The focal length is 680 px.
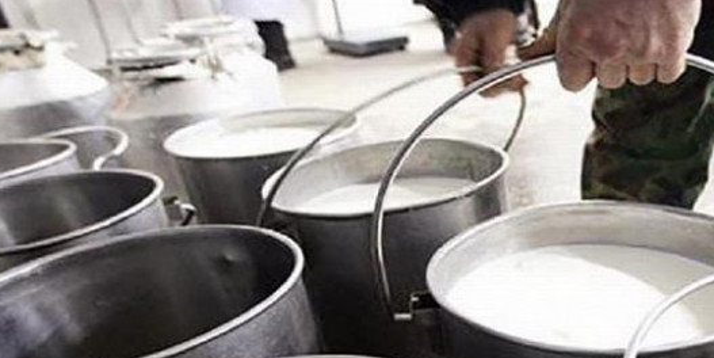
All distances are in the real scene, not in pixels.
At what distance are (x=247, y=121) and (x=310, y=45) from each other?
9.37 ft

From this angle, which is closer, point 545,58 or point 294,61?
point 545,58

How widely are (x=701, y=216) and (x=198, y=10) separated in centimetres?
300

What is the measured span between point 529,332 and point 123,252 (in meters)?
0.37

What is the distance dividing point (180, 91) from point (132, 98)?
0.11 m

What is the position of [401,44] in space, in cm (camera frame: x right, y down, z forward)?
(22, -67, 339)

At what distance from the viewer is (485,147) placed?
80cm

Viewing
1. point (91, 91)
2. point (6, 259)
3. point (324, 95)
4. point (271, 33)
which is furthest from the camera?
point (271, 33)

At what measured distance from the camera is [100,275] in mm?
648

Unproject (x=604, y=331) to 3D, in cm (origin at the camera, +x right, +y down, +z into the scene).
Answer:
(19, 12, 52)

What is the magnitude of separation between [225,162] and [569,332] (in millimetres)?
490

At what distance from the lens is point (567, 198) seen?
1.47 meters

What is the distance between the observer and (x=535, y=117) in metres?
2.06

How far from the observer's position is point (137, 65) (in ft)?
4.21

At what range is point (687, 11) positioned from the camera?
50 cm

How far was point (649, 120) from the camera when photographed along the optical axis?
941 mm

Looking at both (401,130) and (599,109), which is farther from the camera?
(401,130)

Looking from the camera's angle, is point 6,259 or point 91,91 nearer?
point 6,259

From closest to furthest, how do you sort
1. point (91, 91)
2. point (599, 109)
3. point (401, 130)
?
point (599, 109), point (91, 91), point (401, 130)

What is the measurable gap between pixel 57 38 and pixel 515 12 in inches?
49.3

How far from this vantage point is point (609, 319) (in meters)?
0.54

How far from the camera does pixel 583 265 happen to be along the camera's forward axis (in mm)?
629

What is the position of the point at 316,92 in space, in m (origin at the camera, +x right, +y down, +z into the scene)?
(-0.17, -0.35, 2.82)
